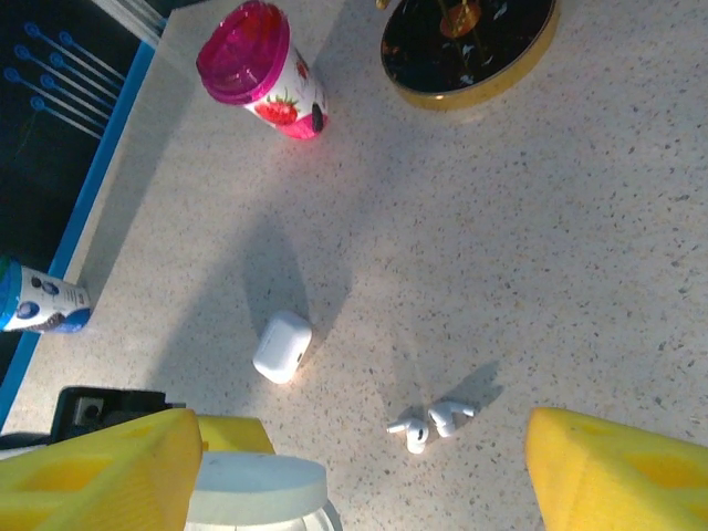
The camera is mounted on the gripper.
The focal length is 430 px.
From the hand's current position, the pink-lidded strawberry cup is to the left.
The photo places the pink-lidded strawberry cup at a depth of 14.3 in.
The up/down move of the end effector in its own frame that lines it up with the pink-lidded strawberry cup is 2.1 in up.
